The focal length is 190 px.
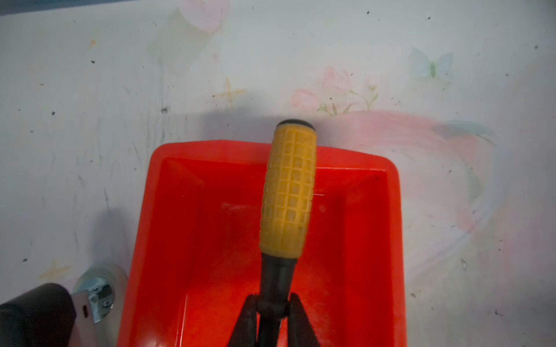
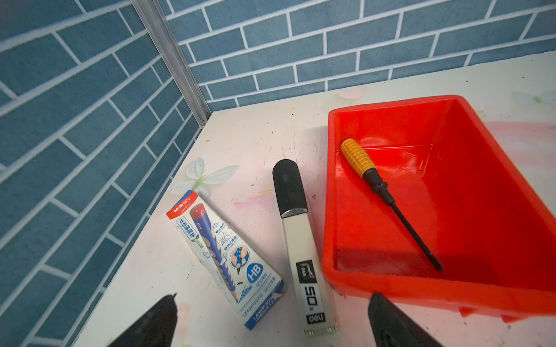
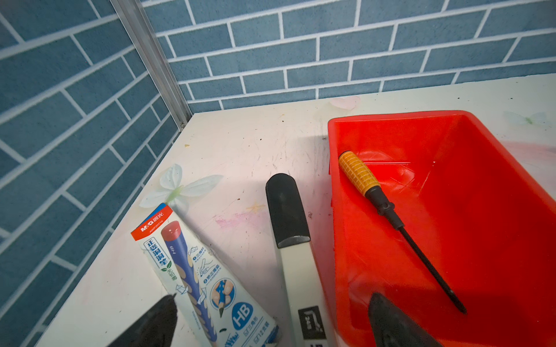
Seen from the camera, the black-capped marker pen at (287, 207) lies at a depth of 15.7 cm.
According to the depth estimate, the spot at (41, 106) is 24.0 cm from the camera.
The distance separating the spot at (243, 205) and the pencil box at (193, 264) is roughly 8.3 cm.
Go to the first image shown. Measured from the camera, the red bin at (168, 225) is 12.7 cm away.
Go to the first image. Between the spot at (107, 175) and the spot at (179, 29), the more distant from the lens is the spot at (179, 29).
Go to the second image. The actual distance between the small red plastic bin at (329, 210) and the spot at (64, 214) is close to 33.7 cm.
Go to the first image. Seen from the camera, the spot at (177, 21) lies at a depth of 20.5 cm.
